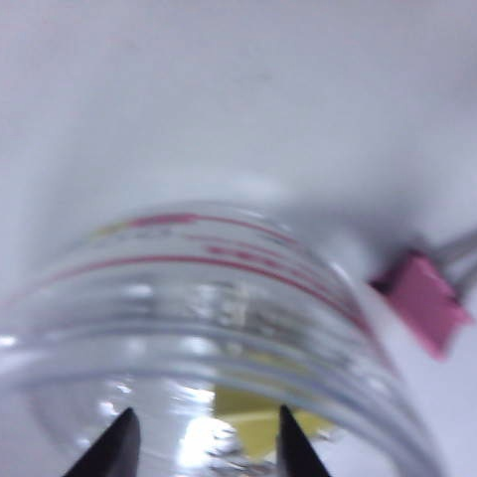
Straight-line range from the fingertips to the pink binder clip: 60 millimetres.
